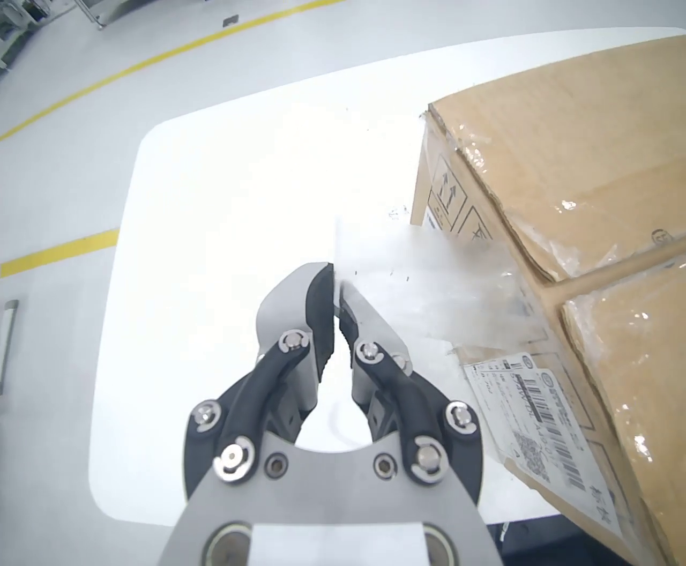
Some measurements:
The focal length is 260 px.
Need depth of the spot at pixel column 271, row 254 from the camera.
0.318 meters.
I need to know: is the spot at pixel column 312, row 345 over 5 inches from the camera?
No.
